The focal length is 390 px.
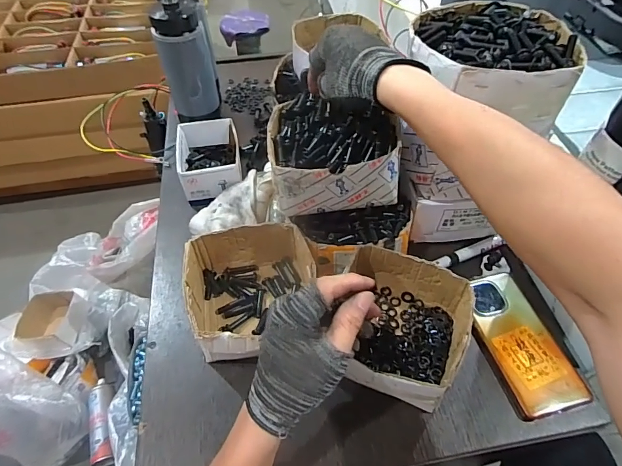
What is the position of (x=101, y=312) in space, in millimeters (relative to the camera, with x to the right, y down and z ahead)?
(-597, 227, 1117)

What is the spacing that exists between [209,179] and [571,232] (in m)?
0.46

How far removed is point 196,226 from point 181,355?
0.569 ft

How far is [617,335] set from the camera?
22.1 cm

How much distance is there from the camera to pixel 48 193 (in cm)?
154.4

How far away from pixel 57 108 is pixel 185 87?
0.87 meters

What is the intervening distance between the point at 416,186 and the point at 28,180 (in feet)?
5.11

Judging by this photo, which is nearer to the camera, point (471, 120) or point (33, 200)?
point (471, 120)

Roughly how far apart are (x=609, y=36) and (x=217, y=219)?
0.79 meters

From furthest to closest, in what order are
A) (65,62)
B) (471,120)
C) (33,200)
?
(33,200) > (65,62) > (471,120)

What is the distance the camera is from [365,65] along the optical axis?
1.150 ft

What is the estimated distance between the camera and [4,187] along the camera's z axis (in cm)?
148.2

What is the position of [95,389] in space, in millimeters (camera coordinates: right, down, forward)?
(-539, 392, 981)

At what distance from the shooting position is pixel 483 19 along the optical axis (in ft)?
1.33

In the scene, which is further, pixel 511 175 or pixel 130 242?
pixel 130 242

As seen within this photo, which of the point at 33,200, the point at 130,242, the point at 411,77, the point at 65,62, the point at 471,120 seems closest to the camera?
the point at 471,120

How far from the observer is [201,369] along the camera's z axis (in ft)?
1.45

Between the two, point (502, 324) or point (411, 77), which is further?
point (502, 324)

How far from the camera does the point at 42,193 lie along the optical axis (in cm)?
154.5

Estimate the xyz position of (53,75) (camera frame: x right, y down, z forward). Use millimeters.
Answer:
(-757, -463, 1150)

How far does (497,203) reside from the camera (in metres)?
0.27

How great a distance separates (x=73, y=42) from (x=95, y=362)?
0.96m

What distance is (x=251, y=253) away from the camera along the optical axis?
1.699 ft
